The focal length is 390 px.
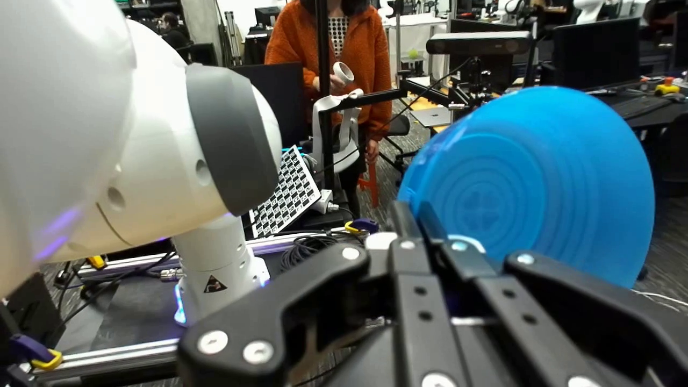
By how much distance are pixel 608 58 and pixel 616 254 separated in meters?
2.77

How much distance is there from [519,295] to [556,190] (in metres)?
0.11

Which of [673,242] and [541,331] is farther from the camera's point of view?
[673,242]

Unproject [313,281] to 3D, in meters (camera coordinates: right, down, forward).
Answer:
(-0.009, 0.024, 0.109)

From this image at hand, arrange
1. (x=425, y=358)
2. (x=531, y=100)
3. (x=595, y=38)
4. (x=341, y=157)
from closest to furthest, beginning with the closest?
(x=425, y=358), (x=531, y=100), (x=341, y=157), (x=595, y=38)

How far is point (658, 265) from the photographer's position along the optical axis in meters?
1.94

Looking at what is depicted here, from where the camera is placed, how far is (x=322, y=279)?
109mm

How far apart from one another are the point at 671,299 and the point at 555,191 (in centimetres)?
206.3

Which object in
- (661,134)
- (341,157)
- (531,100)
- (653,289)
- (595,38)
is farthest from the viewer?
(595,38)

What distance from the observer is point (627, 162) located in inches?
6.97

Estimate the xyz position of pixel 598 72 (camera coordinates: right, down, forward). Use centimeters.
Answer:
(153.7, -73.4, 239.0)

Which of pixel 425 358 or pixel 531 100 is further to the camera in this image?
pixel 531 100

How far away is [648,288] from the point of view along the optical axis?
1810 millimetres

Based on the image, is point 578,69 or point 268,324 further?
point 578,69

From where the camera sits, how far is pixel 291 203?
3.442 feet

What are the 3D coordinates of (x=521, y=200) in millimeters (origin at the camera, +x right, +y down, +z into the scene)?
(86, 3, 192)

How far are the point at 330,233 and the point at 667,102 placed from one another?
89.16 inches

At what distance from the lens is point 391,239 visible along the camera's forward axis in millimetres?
143

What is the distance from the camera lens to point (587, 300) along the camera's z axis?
0.10 metres

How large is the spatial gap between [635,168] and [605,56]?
2.74 metres

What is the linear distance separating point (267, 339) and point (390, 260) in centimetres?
4.8

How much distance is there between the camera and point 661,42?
3.13 m

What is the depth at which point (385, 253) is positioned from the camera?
0.13 meters
